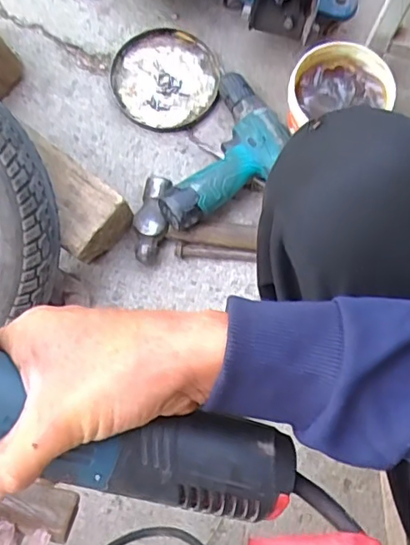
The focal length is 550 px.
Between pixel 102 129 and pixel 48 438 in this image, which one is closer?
pixel 48 438

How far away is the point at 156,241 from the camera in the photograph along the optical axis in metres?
0.679

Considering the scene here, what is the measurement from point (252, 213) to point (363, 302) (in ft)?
1.409

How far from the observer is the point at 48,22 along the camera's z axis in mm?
755

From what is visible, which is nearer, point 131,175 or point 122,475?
point 122,475

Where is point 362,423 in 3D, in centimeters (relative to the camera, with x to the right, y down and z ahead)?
(8.0, 7.7, 27.2)

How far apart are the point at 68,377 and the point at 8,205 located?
13.62 inches

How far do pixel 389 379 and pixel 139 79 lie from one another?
589 millimetres

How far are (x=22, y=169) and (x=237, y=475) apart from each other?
0.390 meters

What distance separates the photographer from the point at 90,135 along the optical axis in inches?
28.78

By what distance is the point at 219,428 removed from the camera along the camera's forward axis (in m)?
0.300

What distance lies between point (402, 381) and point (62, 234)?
447 millimetres

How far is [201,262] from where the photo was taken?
0.704 metres

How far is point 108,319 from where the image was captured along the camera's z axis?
0.891ft

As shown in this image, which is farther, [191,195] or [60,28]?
[60,28]

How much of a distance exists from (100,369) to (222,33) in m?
0.614

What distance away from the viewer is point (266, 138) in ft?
2.237

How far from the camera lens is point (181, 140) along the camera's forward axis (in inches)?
28.61

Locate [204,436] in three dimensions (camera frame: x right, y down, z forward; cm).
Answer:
(0.0, 8.9, 29.5)

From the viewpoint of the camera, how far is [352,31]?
2.419ft

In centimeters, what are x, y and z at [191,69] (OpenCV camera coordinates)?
(-1.8, -27.2, 73.5)

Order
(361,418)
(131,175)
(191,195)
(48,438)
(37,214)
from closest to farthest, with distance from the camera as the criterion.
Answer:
(48,438), (361,418), (37,214), (191,195), (131,175)

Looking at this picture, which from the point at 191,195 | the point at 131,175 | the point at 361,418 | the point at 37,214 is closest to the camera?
the point at 361,418
